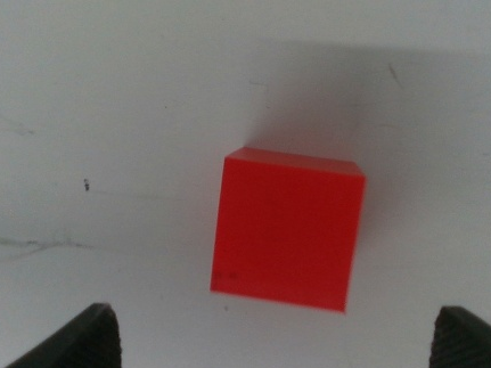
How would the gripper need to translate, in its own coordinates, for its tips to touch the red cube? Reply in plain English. Shift 0.9 centimetres to the right, 1.5 centimetres up and 6.4 centimetres forward.
